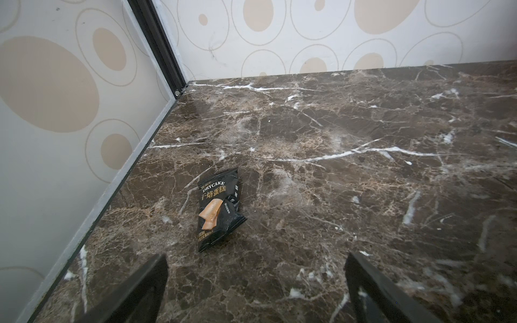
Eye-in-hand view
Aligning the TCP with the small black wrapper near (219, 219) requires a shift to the left.
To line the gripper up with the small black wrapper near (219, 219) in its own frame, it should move 35 mm left and 36 mm down.
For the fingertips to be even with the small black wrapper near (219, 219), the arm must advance 68 mm.
